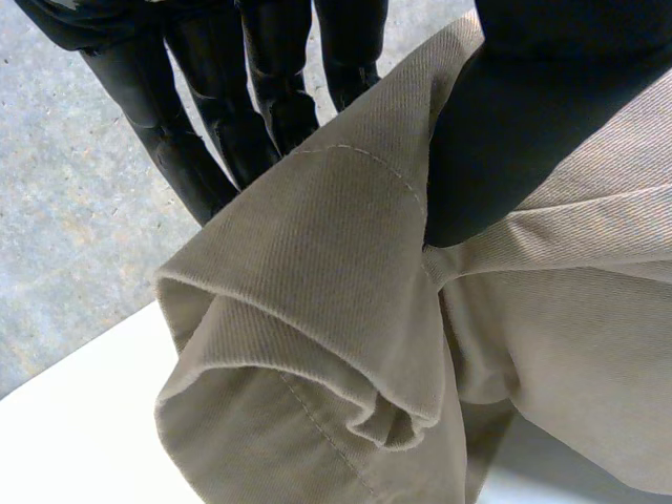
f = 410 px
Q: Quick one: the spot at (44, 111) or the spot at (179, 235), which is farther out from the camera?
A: The spot at (179, 235)
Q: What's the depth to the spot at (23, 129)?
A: 21.3 inches
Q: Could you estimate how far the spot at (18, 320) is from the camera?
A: 23.2 inches
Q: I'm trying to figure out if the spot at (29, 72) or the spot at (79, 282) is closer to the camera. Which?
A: The spot at (29, 72)
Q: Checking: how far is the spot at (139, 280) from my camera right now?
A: 25.6 inches
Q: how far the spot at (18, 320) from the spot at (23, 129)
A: 10.6 inches
